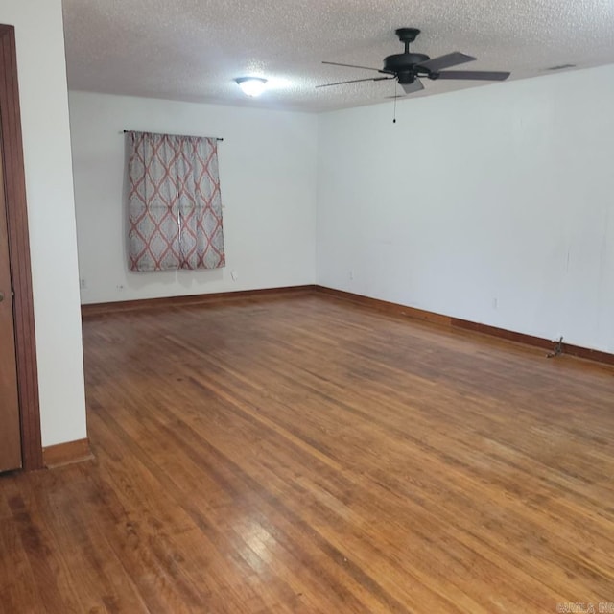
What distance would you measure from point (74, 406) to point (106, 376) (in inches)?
56.2

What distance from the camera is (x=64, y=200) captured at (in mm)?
2941

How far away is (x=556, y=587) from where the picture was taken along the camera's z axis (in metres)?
2.13

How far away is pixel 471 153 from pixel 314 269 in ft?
10.4

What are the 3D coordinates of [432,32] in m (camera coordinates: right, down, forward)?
(0.84, -1.84, 3.89)

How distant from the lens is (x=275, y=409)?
388cm

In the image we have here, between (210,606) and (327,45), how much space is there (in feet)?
12.2

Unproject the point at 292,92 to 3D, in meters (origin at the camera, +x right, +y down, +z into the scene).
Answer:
(-0.16, -2.31, 6.25)

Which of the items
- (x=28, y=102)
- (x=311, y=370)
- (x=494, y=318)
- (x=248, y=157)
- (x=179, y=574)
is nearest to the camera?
(x=179, y=574)

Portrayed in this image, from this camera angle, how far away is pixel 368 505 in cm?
270

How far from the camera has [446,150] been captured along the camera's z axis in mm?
6277

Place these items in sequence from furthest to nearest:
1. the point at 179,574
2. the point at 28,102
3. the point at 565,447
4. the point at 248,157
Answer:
the point at 248,157
the point at 565,447
the point at 28,102
the point at 179,574

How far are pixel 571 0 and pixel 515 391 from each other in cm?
258

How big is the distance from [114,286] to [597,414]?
211 inches

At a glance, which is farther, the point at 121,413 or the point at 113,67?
the point at 113,67

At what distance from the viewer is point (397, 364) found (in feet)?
16.3

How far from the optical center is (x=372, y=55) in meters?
4.52

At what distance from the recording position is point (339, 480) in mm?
2924

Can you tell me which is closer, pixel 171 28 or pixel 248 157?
pixel 171 28

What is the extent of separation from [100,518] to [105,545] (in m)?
0.22

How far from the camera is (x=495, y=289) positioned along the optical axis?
5.91 m

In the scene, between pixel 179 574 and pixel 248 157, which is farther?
pixel 248 157

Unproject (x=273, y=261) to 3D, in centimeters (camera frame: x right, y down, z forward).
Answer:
(-46, -64, 813)
